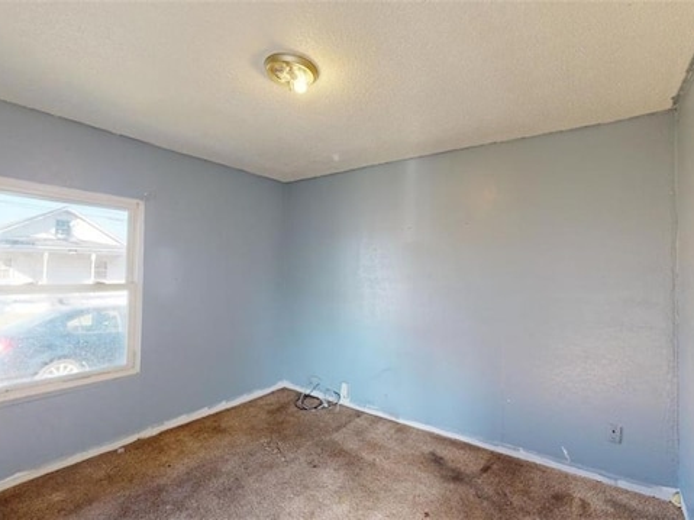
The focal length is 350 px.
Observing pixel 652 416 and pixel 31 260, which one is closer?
pixel 652 416

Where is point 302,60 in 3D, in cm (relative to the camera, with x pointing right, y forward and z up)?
(-19, 162, 91)

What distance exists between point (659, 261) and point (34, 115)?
3881 millimetres

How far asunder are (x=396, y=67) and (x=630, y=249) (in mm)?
1727

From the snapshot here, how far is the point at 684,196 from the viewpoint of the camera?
1592 mm

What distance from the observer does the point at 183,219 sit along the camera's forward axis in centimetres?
313

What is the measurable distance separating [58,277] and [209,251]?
1.03m

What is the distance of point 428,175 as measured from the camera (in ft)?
9.22

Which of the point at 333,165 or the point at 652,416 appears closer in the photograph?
the point at 652,416

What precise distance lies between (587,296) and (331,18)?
2094 mm

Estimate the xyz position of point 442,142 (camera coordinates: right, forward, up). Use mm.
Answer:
(738, 2524, 885)

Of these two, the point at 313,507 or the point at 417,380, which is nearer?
the point at 313,507

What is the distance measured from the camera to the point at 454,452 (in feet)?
7.89

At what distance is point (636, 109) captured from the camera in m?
1.81

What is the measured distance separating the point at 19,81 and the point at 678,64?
3.28m

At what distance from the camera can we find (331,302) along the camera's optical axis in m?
3.51

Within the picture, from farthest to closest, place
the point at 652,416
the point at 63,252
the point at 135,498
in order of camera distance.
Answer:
the point at 63,252
the point at 135,498
the point at 652,416

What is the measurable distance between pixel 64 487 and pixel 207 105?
242cm

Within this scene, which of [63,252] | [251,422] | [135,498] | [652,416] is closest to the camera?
[652,416]

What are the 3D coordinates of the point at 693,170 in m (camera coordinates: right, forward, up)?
(1.66, 1.45, 0.43)

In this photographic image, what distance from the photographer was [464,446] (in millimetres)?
2470

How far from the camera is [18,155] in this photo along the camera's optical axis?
2357 millimetres

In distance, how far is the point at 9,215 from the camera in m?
2.35
